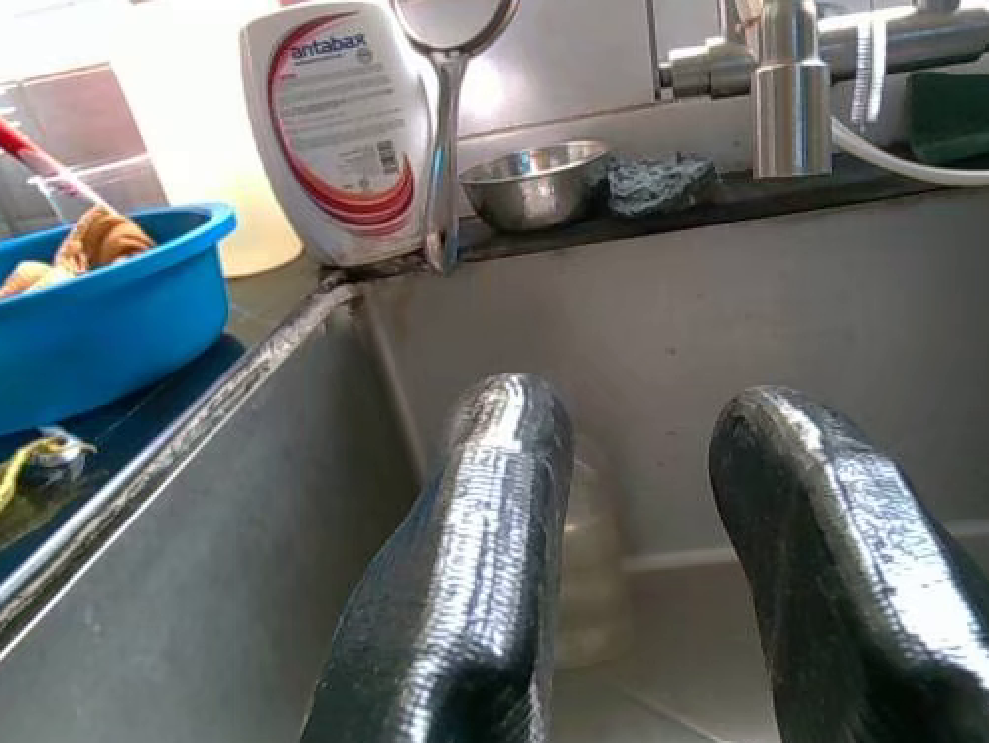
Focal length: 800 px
Sweeping your eyes right to left across the picture, which one do you see second, the bottle at x=336, y=96 or the faucet?
the bottle
If the bottle at x=336, y=96 drifted to the right in the image and the faucet didn't move, would the two get closer horizontally?
yes
